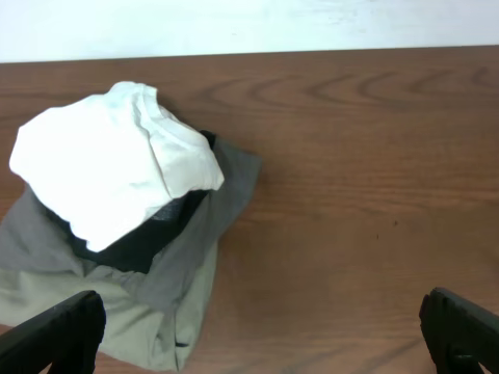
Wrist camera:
[request] Which side of centre, right or left, is the only one the white garment at (108, 157) is absent from?
[reply] Right.
[request] If the black garment at (129, 255) were pushed sideways toward the image's nearest edge, would it go right or left?
[reply] Left.
